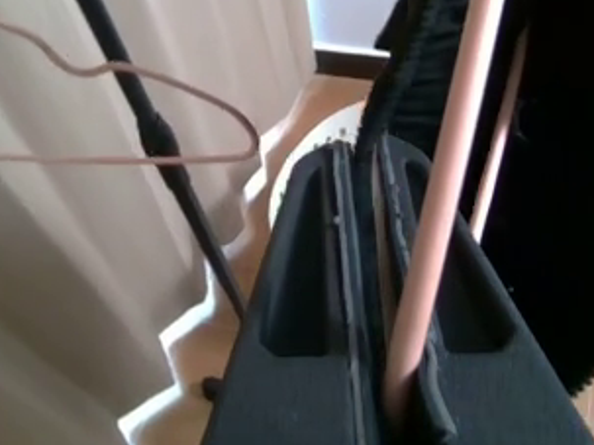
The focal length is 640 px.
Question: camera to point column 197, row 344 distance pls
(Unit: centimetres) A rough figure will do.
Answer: Roughly 122cm.

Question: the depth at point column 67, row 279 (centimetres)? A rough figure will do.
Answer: Roughly 89cm.

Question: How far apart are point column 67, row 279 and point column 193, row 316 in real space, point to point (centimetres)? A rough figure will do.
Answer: Roughly 35cm.

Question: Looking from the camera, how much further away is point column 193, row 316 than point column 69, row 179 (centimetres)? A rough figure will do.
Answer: Roughly 36cm.

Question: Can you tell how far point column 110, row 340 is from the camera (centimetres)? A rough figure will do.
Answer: Roughly 100cm.

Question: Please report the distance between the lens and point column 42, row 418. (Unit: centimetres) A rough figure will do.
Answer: Roughly 92cm.

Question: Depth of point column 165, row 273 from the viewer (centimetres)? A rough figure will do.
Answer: Roughly 108cm.

